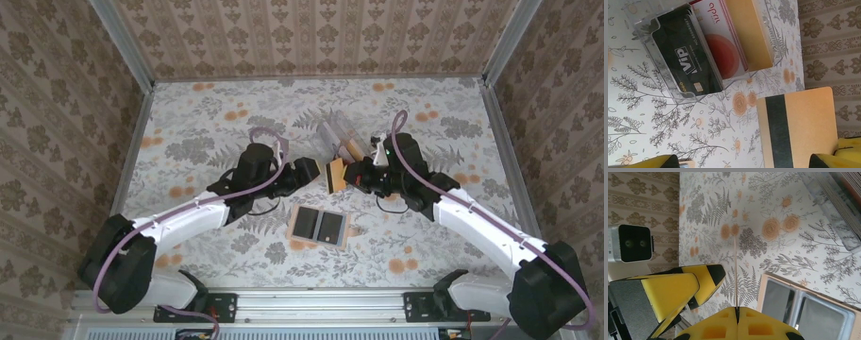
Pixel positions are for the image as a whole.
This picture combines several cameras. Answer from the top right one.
does the gripper need to shift left to line up with the red card near <723, 39>
Yes or no?

yes

does the gripper need to shift left to line up with the black card near <687, 57>
Yes or no?

yes

Is the orange card near <749, 29> positioned less than 20 cm from the arm's fingertips? Yes or no?

yes

